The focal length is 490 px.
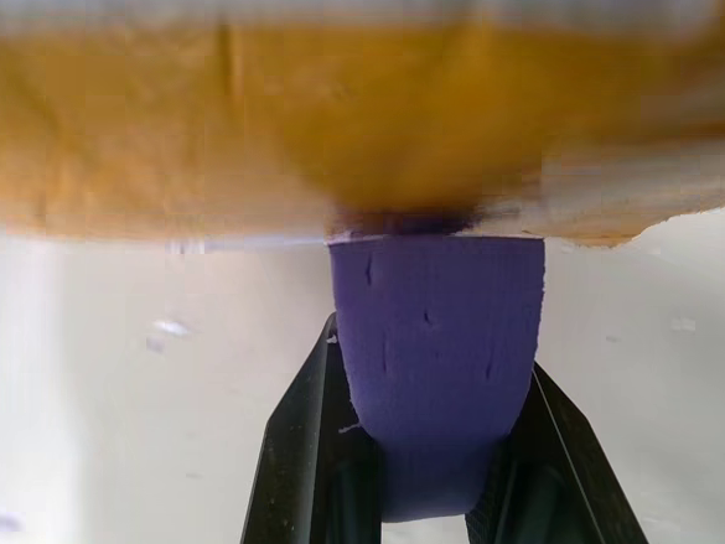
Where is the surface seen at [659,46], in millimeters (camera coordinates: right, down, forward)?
(28, -21, 46)

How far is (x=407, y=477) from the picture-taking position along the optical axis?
0.209 feet

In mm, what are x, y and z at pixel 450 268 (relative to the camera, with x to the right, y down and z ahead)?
(10, 0, 58)

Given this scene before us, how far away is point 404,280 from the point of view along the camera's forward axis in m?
0.058

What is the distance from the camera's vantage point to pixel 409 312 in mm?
59

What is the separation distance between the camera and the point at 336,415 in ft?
0.211

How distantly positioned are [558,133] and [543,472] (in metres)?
0.041

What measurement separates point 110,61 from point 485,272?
0.156ft

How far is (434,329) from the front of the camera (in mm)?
59

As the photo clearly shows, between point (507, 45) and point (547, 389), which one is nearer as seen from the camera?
point (507, 45)

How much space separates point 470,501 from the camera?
0.222 feet

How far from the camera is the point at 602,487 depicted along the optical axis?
0.196ft

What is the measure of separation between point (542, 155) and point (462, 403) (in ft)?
0.105

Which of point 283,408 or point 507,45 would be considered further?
point 283,408

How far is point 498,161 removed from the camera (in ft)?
0.191

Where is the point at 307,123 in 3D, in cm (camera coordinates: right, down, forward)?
(-0.6, -1.6, 5.4)

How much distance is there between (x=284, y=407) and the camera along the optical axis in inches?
2.73

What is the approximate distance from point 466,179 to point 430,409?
2.9cm

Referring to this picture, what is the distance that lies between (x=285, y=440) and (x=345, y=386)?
11 mm
